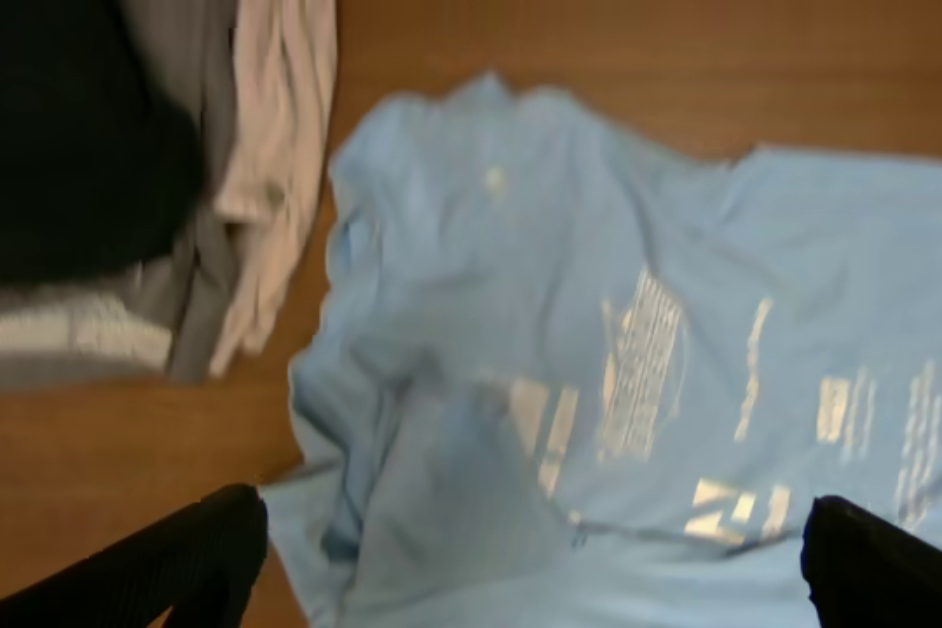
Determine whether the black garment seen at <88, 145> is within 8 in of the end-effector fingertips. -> no
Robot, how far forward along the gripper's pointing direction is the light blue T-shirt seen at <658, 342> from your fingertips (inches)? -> 10.2
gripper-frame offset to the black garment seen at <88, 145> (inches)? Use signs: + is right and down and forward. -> (-8.1, -1.1, 7.6)
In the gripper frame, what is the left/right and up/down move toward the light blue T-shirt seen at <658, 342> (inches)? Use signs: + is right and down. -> (3.2, 4.3)
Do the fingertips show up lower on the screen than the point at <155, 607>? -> no
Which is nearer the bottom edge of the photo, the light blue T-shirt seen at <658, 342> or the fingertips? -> the fingertips
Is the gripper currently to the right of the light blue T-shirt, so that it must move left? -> no
